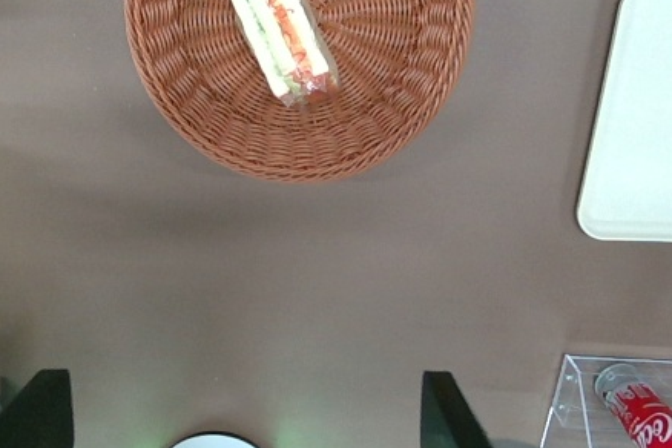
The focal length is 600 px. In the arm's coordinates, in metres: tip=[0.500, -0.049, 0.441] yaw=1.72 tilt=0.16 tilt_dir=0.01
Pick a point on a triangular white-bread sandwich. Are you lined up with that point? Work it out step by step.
Triangular white-bread sandwich: pixel (286, 42)
Where the gripper would land: (290, 98)
Offset right in the picture ~ 0.000 m
Offset up in the picture ~ 0.063 m
Picture right, in the arm's axes = (cos(yaw), sin(yaw)) = (cos(1.72), sin(1.72)) = (-0.149, 0.989)
Picture up, in the arm's axes = (-sin(yaw), cos(yaw)) = (-0.989, -0.149)
Move = offset right * picture right + offset up * picture up = 0.000 * (-0.149, 0.989) + 0.063 * (-0.989, -0.149) = (-0.062, -0.009) m
New position = tip + move = (0.500, -0.049) + (-0.062, -0.009) = (0.438, -0.058) m
Distance to move = sqrt((-0.062)**2 + (-0.009)**2) = 0.063 m
Lined up (within 0.02 m)? 0.063 >= 0.02, so no
